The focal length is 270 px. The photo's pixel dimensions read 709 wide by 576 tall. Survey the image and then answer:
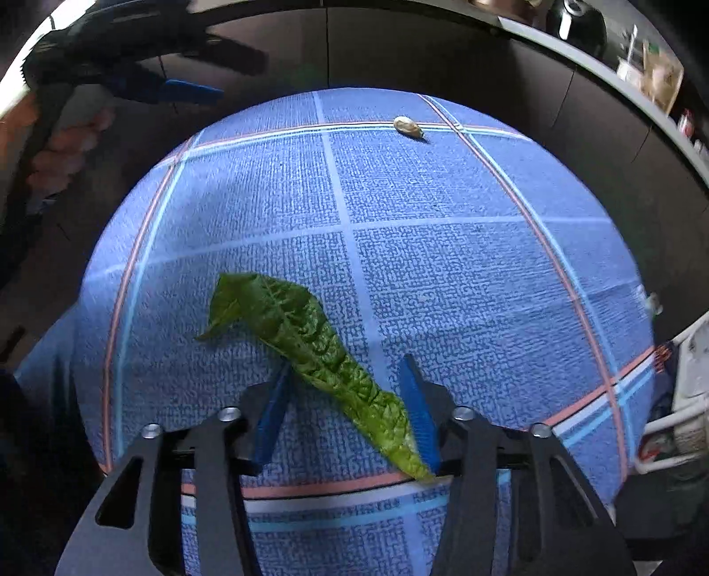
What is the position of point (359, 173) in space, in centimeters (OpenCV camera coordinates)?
(1.0, -10.3, 20.8)

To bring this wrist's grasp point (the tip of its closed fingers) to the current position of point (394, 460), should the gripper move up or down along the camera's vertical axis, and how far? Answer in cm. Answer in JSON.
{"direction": "down", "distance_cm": 3.7}

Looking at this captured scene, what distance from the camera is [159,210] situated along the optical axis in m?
0.196

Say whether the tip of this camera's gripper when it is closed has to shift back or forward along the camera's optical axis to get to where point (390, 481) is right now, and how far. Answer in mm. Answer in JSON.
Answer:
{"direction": "back", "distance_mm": 25}

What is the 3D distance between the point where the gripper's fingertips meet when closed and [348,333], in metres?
0.022

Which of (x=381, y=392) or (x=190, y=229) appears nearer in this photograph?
(x=381, y=392)

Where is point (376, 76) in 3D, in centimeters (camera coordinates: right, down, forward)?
(7.5, -55.4, 51.3)

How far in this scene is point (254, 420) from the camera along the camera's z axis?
0.251 ft

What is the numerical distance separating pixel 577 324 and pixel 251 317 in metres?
0.209

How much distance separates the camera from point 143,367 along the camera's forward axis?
128mm

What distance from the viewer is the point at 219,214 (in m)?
0.188

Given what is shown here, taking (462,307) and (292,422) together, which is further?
(462,307)

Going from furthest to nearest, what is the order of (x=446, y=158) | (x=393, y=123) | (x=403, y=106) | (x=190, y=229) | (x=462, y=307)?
1. (x=403, y=106)
2. (x=393, y=123)
3. (x=446, y=158)
4. (x=190, y=229)
5. (x=462, y=307)

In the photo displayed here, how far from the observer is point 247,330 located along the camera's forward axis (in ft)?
0.465

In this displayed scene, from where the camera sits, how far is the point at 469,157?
229mm

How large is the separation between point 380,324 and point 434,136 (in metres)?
0.229

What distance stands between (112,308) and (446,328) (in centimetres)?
23.0

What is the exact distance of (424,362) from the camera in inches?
5.27

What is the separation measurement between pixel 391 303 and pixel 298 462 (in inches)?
3.82

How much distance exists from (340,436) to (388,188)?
0.576 feet

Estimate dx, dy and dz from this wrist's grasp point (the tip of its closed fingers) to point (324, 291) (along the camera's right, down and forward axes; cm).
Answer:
(-1.4, -4.0, 2.5)

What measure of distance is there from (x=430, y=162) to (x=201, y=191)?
20.9cm

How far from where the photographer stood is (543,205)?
0.651ft

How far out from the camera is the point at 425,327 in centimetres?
14.3

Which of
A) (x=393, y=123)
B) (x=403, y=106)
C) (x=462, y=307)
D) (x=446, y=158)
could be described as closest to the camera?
(x=462, y=307)

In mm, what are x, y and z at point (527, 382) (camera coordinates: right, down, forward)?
(103, 48, 125)

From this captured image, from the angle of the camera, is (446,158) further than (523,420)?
Yes
